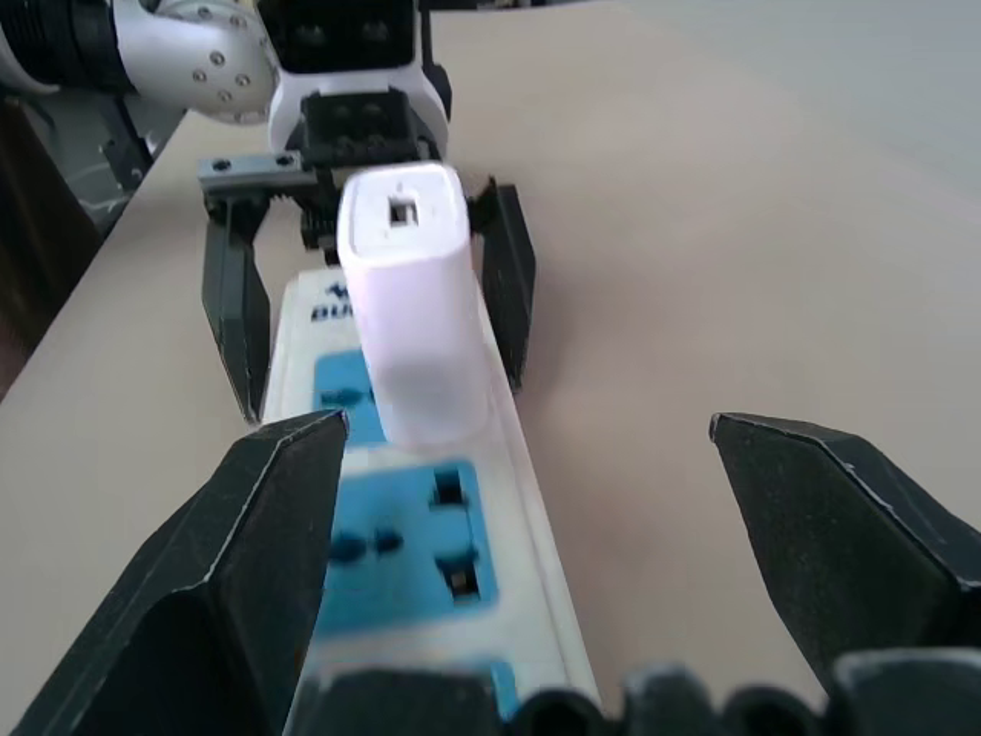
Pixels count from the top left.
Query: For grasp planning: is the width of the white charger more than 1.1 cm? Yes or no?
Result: Yes
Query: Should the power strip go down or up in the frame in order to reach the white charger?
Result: Up
